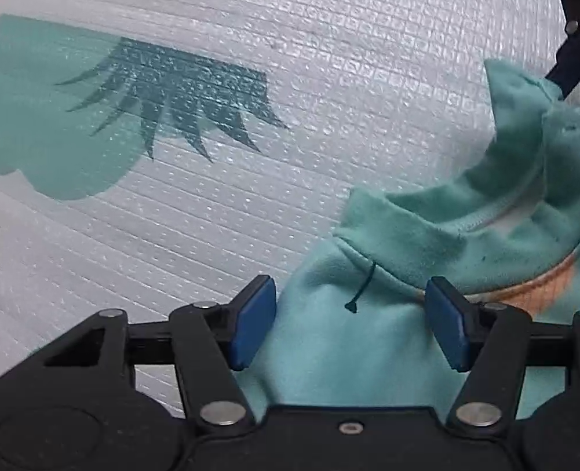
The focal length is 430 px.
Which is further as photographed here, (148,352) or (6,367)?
(6,367)

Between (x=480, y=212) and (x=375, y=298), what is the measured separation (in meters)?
0.06

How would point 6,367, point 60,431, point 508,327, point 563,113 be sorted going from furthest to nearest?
point 6,367 → point 563,113 → point 508,327 → point 60,431

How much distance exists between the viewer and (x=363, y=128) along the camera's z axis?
0.599 ft

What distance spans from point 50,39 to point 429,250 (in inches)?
9.07

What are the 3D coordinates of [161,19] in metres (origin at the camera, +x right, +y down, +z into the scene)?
(-0.072, -0.111, 0.201)

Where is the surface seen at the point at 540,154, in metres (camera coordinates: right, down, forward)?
(0.101, -0.031, 0.151)

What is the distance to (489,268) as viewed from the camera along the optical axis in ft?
0.50

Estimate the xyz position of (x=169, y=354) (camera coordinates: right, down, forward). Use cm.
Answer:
(-2.9, 2.8, 9.6)

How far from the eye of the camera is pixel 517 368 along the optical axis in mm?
70

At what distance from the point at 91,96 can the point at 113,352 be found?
0.522 ft

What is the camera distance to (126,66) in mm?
195

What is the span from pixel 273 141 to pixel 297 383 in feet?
0.33

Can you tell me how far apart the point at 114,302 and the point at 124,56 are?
12.1 cm

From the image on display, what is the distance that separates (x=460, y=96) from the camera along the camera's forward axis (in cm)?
18.4

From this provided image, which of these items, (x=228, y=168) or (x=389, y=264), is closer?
(x=389, y=264)

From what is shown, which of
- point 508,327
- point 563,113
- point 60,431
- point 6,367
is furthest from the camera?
point 6,367

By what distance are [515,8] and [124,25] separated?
22.1cm

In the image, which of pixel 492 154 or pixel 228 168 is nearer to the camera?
pixel 492 154

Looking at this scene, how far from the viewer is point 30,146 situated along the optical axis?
18.9cm

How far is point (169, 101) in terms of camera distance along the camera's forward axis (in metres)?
0.19

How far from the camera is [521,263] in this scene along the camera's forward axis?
5.90 inches

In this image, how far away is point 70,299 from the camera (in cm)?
17.3
